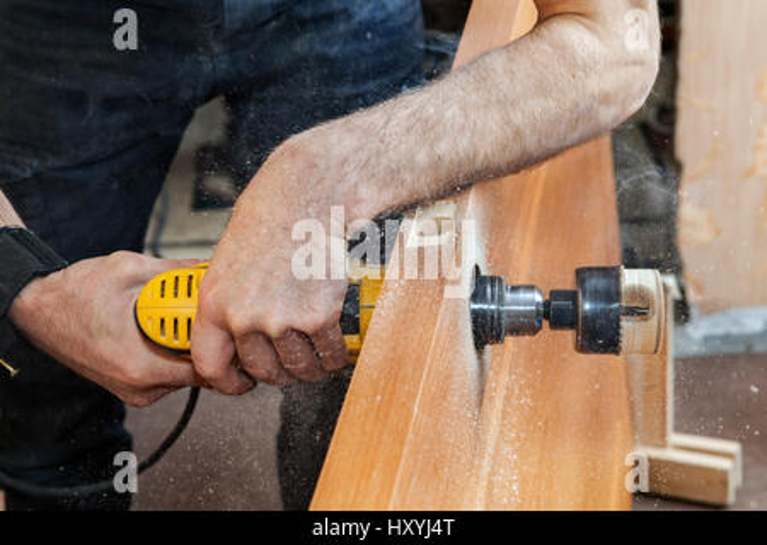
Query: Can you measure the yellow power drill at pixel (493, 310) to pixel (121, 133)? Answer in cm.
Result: About 43.5 cm
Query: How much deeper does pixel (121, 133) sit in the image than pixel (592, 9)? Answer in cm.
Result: About 20.8 cm
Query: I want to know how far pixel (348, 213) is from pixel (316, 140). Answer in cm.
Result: About 5.1 cm
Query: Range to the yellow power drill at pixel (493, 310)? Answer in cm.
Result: About 69.3 cm
